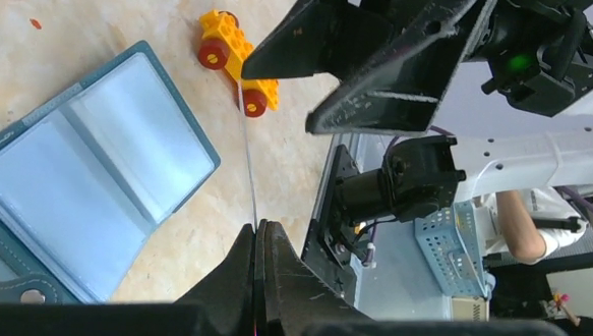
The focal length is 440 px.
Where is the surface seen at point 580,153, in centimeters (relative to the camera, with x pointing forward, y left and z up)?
(49.2, -30.3, 1.6)

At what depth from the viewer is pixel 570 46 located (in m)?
0.328

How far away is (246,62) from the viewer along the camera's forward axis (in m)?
0.269

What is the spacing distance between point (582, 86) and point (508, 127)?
0.481 metres

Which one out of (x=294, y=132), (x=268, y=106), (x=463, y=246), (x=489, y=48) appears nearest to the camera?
(x=489, y=48)

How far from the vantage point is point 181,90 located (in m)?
0.362

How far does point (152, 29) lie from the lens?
34.9 centimetres

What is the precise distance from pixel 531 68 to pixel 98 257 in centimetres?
32.4

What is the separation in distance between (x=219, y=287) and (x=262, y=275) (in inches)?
0.48

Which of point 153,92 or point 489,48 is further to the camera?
point 489,48

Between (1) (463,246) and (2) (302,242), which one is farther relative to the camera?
(1) (463,246)

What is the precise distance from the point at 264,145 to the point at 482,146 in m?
0.249

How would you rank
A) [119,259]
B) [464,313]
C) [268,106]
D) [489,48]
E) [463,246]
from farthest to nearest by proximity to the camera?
[464,313]
[463,246]
[268,106]
[489,48]
[119,259]

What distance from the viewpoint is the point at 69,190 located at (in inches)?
9.01

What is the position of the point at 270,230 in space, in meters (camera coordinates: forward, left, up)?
(0.135, 0.008, -0.019)

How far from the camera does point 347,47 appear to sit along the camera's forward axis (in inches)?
11.99

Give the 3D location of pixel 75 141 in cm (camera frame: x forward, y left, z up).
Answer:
(24.2, 12.6, 1.5)

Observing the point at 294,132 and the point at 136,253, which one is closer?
the point at 136,253

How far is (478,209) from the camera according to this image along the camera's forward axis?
4.807ft

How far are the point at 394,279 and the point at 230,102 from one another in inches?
17.35

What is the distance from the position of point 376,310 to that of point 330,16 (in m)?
0.447

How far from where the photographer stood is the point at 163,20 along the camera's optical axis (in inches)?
14.37

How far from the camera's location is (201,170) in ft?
1.007
